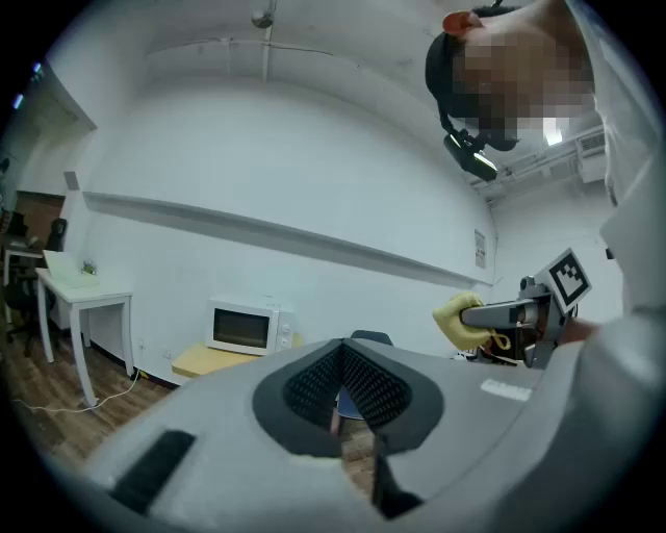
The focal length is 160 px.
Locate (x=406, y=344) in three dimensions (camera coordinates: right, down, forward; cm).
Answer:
(76.1, 84.2, 149.6)

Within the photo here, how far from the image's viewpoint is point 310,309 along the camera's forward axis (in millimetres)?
1221

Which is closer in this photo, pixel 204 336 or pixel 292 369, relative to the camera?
pixel 292 369

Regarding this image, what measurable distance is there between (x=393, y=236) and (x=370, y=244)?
0.256 meters

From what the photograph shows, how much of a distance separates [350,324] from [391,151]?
183.2cm

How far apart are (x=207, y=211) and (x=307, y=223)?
77.0cm

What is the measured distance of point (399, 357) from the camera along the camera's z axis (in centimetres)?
7.9

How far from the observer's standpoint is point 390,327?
1.448 m

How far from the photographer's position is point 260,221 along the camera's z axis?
3.416 ft

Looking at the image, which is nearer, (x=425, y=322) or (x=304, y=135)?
(x=304, y=135)

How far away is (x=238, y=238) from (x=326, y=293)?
2.685ft

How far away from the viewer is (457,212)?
1730 mm

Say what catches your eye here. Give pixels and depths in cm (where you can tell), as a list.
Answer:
- white wall [312,176]: 114.4 cm
- microwave [245,326]: 67.8 cm
- white desk [88,296]

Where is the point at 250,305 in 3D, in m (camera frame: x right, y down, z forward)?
(-0.423, 0.200, 0.715)

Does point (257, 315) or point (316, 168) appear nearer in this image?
point (257, 315)

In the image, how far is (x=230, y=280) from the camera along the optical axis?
1.046m

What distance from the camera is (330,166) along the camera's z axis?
3.932 feet

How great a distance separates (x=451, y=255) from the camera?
5.256 feet
